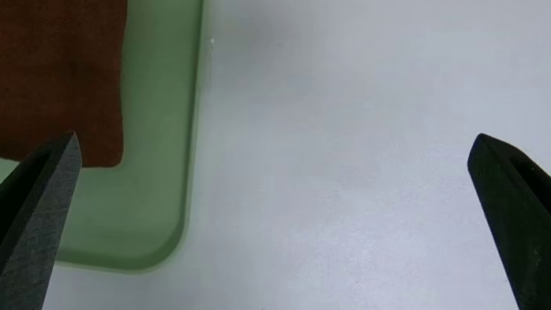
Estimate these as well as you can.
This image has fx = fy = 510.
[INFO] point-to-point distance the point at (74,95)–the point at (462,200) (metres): 0.223
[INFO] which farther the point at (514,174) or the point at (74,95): point at (74,95)
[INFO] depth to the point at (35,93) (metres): 0.240
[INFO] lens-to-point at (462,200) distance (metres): 0.307
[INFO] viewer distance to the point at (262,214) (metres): 0.305
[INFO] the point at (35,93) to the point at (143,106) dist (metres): 0.069
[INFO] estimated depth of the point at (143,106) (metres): 0.297
